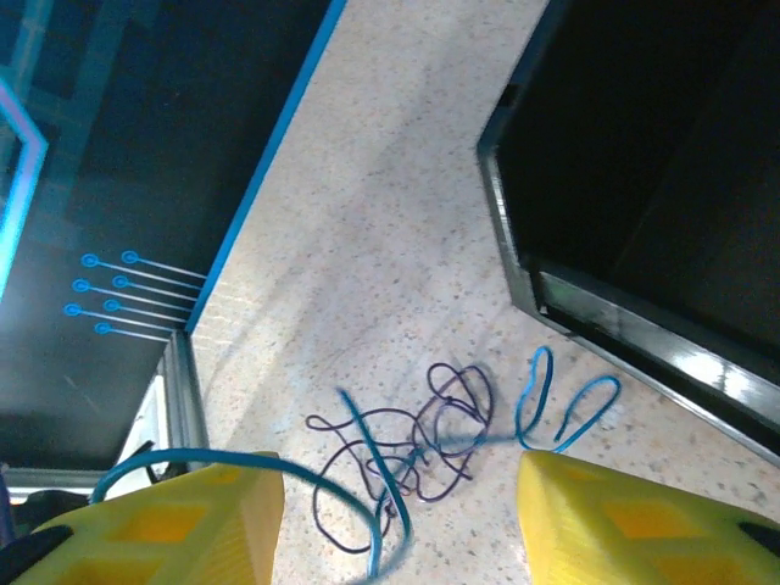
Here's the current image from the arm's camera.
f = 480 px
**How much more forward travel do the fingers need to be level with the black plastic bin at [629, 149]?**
3.7 inches.

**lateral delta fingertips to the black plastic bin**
Right: 3.0 inches.

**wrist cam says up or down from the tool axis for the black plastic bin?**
Up.

